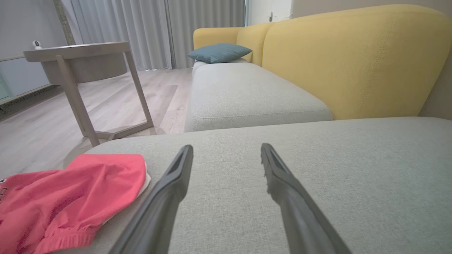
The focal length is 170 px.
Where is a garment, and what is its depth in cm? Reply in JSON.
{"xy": [58, 203], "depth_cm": 20.5}
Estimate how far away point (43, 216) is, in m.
0.190
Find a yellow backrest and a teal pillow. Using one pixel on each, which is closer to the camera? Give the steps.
Yellow backrest: at (361, 55), depth: about 55.7 cm
Teal pillow: at (223, 52), depth: about 158.9 cm
Comparison: 55.7 < 158.9
Answer: yellow backrest
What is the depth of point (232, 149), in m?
0.351
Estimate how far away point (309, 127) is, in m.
0.427
